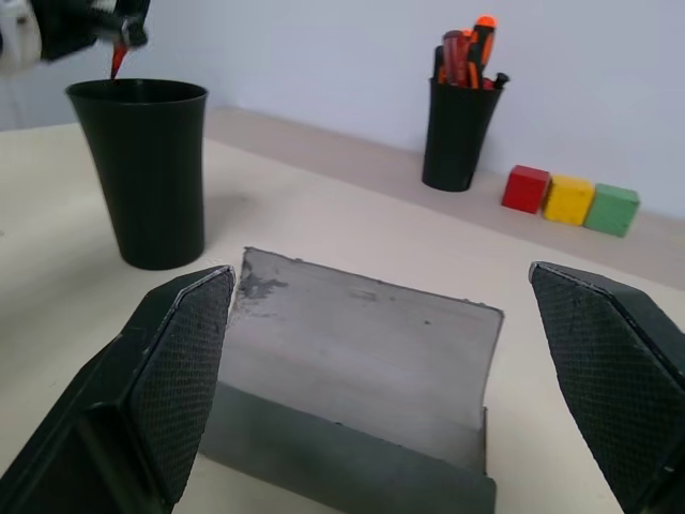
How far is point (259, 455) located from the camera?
165mm

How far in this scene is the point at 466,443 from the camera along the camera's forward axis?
182mm

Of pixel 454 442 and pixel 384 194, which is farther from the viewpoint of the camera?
pixel 384 194

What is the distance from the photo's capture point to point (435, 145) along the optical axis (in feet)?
1.563

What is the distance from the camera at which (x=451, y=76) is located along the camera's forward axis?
0.440 meters

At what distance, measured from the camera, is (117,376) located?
58mm

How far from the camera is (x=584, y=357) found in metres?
0.078

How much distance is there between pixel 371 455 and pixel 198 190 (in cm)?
21.9

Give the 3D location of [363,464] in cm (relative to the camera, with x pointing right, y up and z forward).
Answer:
(0.9, -7.6, 15.3)

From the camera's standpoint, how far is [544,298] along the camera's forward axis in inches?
3.76

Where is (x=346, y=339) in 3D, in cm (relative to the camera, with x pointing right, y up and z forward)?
(0.5, -4.6, 23.5)

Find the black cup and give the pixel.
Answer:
[140, 169]

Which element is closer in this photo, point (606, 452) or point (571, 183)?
point (606, 452)

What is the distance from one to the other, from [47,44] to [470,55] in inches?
15.02

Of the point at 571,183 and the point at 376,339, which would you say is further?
the point at 571,183

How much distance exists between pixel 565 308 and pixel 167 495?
0.080 metres

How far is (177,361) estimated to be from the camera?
69 mm
